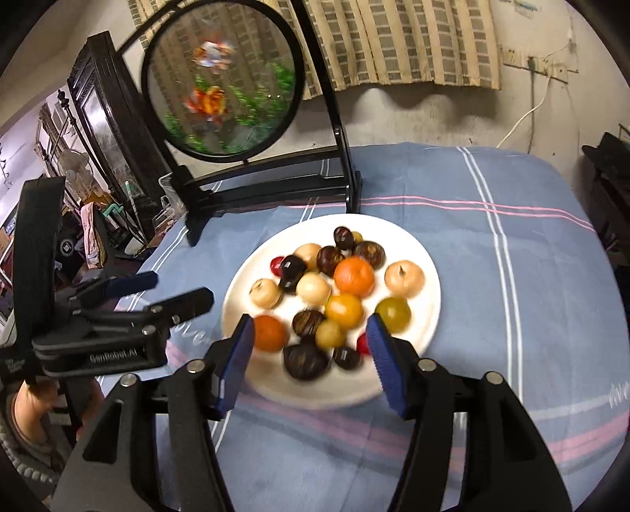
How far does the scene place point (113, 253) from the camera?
1.511m

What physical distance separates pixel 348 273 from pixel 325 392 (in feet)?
0.412

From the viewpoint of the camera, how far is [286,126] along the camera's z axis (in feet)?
1.059

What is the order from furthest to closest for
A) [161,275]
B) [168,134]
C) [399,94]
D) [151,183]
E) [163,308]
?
1. [151,183]
2. [399,94]
3. [161,275]
4. [168,134]
5. [163,308]

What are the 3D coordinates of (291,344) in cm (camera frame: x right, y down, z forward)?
(-2.2, 9.1, 23.8)

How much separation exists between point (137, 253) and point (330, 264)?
7.325 ft

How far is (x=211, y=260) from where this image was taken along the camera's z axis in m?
0.411

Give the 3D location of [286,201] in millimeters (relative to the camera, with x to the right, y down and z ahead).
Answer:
(-50, -107, 459)

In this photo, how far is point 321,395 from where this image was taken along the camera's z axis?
20.0 centimetres

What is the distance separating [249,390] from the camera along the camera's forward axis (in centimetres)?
24.0

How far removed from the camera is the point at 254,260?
0.340 metres

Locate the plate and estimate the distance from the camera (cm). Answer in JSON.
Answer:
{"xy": [289, 242], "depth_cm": 35.4}

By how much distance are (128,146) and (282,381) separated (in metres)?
1.526

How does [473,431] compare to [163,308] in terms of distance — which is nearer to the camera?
[473,431]

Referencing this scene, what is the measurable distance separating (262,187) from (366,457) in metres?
0.436

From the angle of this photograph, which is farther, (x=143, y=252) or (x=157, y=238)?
(x=143, y=252)

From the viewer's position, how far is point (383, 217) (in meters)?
0.352

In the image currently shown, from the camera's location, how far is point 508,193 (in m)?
0.290
